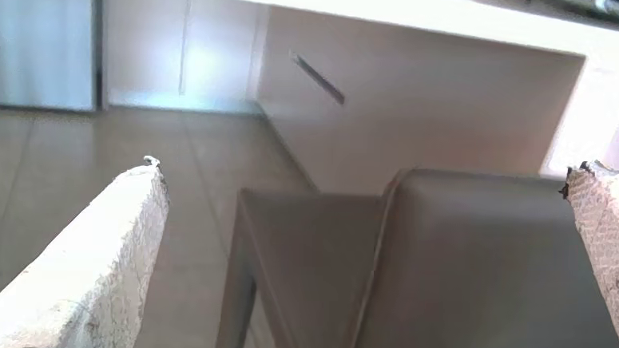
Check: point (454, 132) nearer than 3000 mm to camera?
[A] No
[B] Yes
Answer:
B
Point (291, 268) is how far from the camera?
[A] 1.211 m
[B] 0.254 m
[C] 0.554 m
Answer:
C
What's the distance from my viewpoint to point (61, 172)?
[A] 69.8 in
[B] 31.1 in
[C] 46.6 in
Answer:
A
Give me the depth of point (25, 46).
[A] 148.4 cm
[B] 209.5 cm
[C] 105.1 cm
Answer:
B
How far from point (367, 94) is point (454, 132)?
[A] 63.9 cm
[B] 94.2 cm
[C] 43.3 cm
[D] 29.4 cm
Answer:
C
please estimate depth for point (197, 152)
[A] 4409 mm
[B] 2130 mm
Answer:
B
